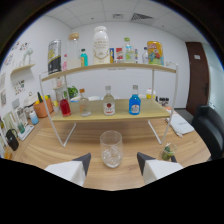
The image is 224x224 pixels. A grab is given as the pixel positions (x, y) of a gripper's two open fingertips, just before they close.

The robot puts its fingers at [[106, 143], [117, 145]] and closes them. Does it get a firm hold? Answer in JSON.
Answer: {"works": false, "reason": "too_narrow"}

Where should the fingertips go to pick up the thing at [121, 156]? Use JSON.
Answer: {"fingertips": [[97, 145], [125, 143]]}

